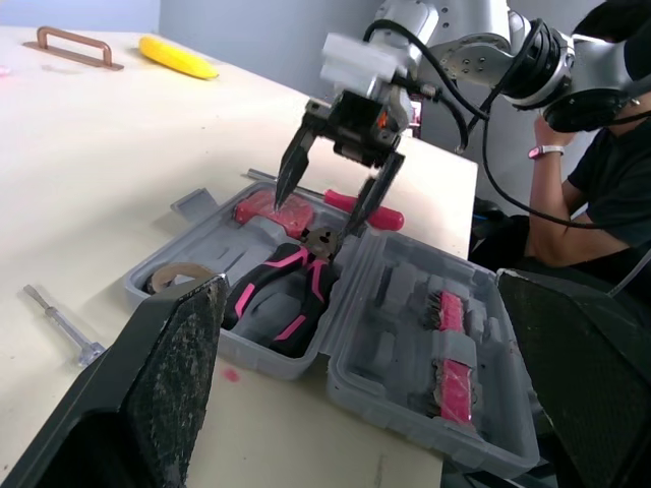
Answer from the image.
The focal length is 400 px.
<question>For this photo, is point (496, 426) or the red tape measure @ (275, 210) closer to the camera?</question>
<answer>point (496, 426)</answer>
